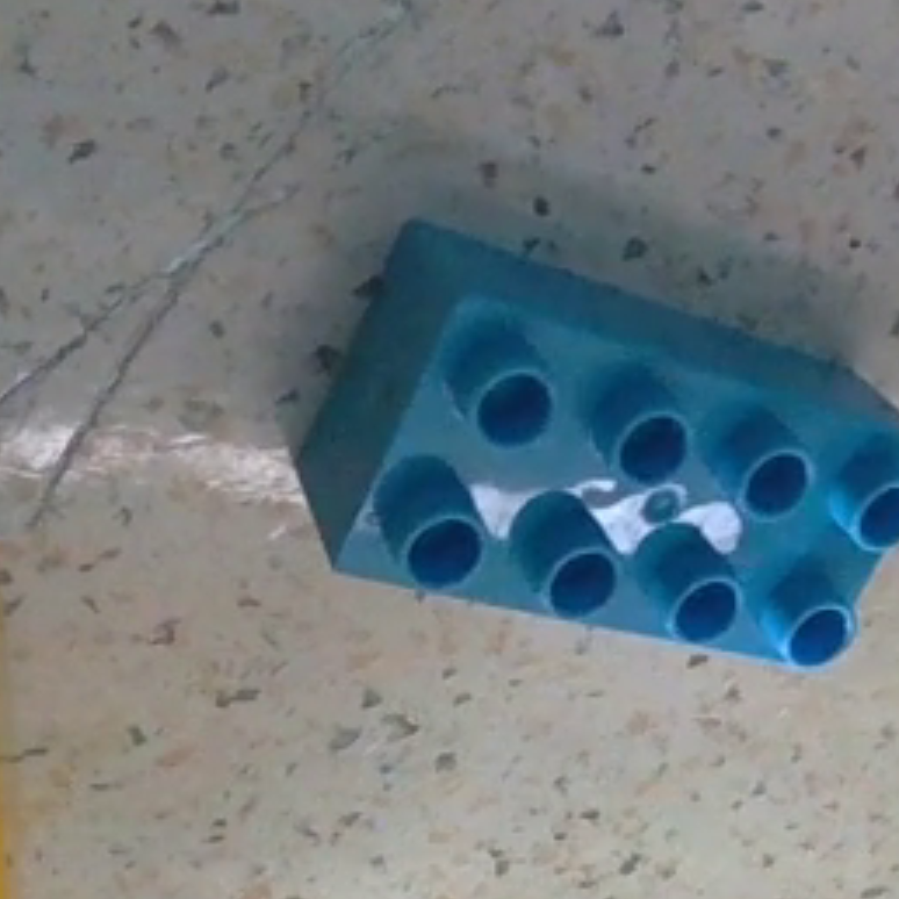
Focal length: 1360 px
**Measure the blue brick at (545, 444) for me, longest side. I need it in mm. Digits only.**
66

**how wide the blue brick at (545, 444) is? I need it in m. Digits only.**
0.035

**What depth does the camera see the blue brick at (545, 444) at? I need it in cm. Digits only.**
13.4

